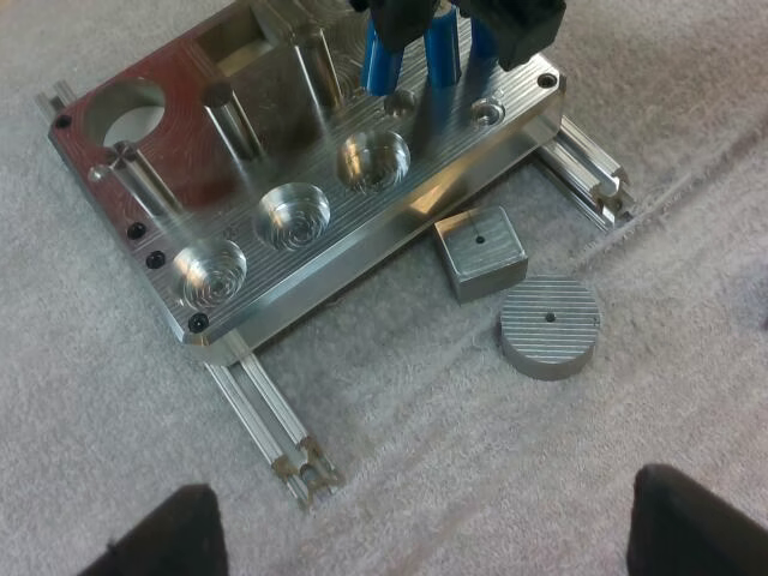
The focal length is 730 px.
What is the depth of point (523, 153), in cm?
41.8
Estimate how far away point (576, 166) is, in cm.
41.2
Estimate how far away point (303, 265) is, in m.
0.371
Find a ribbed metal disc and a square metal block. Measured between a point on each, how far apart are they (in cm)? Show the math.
Ribbed metal disc: at (549, 325), depth ≈ 37.0 cm
Square metal block: at (480, 250), depth ≈ 39.2 cm
Difference across the image ≈ 5.1 cm
Depth difference = 39.2 − 37.0 = 2.2 cm
Total distance = √(difference across the image² + depth difference²) = √(5.1² + 2.2²) = 5.6 cm
